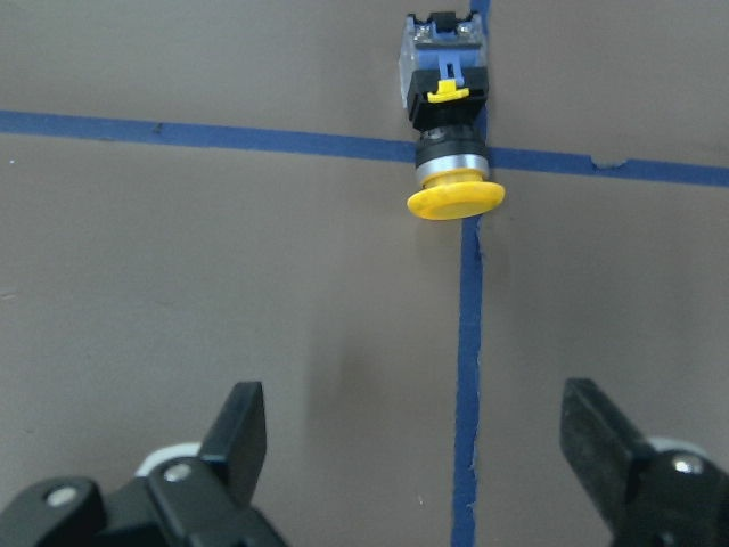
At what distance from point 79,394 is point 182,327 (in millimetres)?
47

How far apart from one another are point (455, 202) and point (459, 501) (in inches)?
4.67

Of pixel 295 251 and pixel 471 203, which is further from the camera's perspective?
pixel 295 251

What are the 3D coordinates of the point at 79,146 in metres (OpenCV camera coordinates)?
(-0.124, -0.053, 0.224)

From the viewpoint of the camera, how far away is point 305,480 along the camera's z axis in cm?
21.0

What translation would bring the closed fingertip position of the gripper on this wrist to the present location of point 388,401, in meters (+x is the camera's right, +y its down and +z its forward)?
(-0.005, 0.014, 0.058)

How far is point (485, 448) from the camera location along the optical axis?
0.217 m

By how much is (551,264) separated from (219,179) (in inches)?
5.82

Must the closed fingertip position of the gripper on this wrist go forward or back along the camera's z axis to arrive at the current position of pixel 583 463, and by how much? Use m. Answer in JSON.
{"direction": "back", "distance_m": 0.028}

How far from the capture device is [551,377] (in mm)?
224

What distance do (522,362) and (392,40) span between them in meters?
0.155

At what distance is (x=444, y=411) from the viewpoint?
21.8 centimetres

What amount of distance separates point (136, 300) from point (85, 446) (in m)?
0.059

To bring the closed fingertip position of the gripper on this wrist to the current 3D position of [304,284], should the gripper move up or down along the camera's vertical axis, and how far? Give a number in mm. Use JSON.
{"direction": "up", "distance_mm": 33}

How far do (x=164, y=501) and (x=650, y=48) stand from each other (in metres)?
0.275

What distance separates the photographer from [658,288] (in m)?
0.234

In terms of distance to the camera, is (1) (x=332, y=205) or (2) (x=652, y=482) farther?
(1) (x=332, y=205)

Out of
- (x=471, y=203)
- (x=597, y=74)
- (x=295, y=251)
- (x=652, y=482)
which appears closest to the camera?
(x=652, y=482)

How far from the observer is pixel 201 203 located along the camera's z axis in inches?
8.83

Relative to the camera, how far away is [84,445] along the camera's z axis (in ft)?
0.674

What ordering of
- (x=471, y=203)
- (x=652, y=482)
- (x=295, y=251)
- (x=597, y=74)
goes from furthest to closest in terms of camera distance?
(x=597, y=74), (x=295, y=251), (x=471, y=203), (x=652, y=482)

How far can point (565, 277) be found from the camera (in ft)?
0.760

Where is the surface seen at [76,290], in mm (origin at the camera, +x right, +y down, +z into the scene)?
(-120, 7, 215)

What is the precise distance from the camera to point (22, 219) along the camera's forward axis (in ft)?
0.713

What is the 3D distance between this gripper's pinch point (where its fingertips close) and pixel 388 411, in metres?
0.060

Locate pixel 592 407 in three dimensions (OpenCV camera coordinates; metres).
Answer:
(0.054, 0.033, 0.130)
